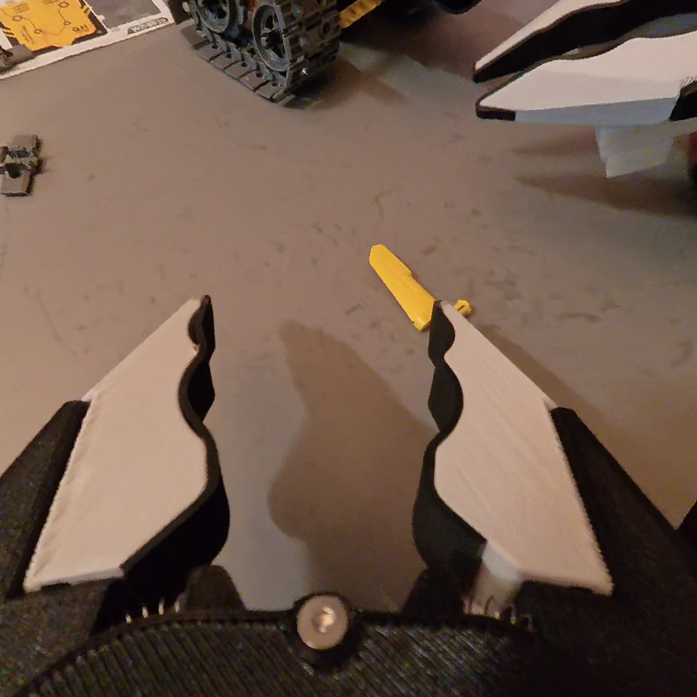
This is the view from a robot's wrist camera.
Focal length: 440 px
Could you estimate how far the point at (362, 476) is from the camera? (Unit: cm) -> Around 16.3 cm.
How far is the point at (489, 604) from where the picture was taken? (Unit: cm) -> Maybe 6.9 cm.
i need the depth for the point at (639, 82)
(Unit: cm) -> The depth is 14.7 cm.
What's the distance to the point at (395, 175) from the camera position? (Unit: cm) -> Roughly 22.7 cm.
